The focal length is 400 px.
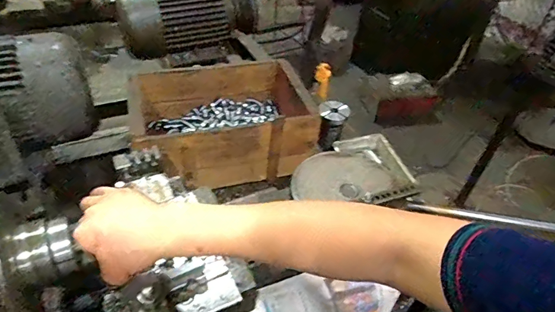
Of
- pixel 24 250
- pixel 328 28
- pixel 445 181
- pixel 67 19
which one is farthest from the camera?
pixel 328 28

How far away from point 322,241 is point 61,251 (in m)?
0.285

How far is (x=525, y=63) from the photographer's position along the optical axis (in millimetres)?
2052

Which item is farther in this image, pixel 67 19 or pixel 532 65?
pixel 532 65

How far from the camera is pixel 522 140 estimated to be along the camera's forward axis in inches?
92.81

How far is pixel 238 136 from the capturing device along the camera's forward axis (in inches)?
29.29

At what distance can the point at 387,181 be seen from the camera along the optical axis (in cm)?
69.6

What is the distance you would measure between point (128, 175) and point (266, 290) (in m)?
0.277

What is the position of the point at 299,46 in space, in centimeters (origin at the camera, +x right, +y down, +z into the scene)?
(15.6, -76.9, 279.7)

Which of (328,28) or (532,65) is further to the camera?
(328,28)

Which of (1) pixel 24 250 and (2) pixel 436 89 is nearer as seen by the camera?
(1) pixel 24 250

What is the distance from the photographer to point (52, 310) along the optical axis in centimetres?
51.8

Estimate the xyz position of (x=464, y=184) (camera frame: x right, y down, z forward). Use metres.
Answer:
(0.880, 0.135, 1.873)

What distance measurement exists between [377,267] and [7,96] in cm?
58.9

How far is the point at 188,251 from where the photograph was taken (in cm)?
36.5

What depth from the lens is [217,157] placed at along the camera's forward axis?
0.758 meters

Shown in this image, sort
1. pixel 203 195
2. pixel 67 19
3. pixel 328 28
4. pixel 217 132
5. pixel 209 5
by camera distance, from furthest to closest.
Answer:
1. pixel 328 28
2. pixel 67 19
3. pixel 209 5
4. pixel 217 132
5. pixel 203 195

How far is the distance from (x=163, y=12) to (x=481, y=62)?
185.2cm

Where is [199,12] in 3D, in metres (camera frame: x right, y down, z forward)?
(-0.200, -0.369, 1.022)

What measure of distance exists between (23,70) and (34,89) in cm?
3.2

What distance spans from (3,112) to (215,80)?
0.432m

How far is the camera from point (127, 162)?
0.625 meters

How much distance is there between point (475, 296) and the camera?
11.28 inches
